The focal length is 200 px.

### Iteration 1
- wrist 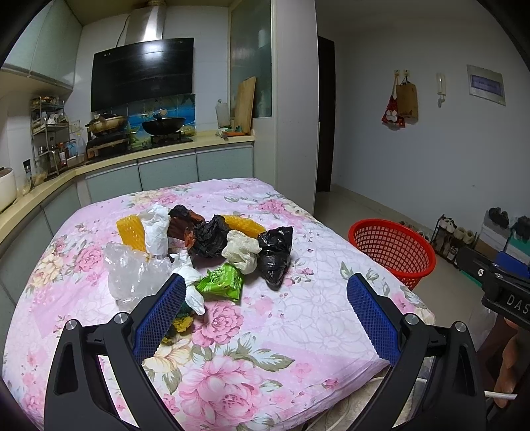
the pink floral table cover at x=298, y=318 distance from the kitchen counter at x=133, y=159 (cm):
119

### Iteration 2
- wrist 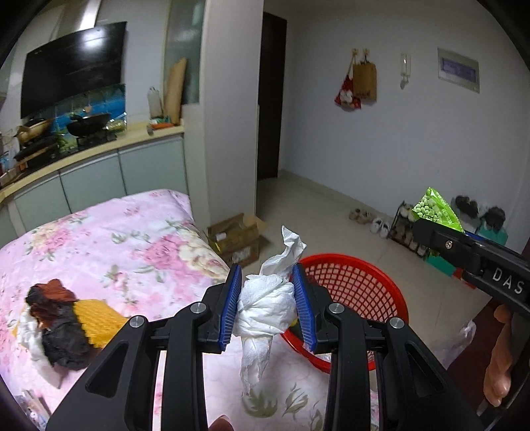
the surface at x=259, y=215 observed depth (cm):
171
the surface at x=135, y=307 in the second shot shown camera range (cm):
20
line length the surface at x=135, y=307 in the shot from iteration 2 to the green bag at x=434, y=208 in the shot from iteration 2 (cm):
32
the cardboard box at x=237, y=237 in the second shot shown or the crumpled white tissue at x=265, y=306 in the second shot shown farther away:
cardboard box
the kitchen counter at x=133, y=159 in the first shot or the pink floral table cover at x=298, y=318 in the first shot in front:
pink floral table cover
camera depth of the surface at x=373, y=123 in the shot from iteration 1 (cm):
179
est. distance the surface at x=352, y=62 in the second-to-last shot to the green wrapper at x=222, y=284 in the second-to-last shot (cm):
259
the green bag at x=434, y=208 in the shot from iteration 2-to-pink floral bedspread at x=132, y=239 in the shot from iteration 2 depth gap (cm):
18
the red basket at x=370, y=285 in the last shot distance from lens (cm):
31
